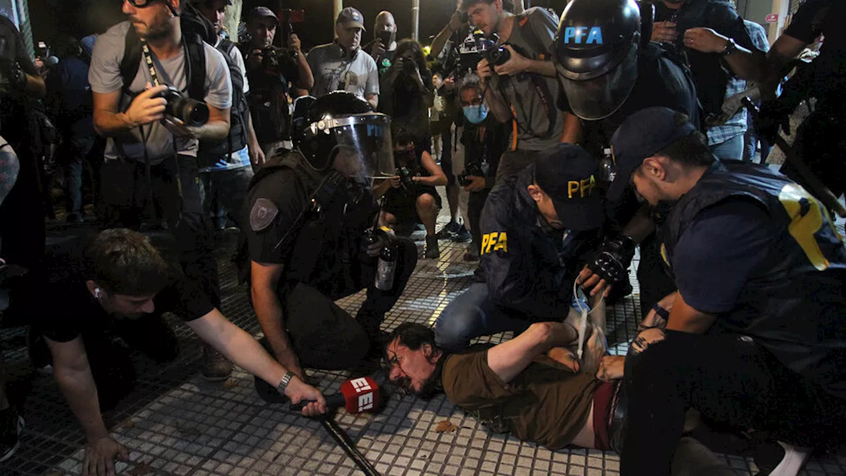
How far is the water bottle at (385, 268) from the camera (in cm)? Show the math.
Endpoints: (389, 244), (382, 291)
Real span ~ 23.8 cm
Span in pixels = sqrt((389 - 382)**2 + (291 - 244)**2) = 48 px
Focal length ~ 560 px
Distance from the camera = focal length * real span / span in pixels = 560 * 23.8 / 48 = 277.7 cm
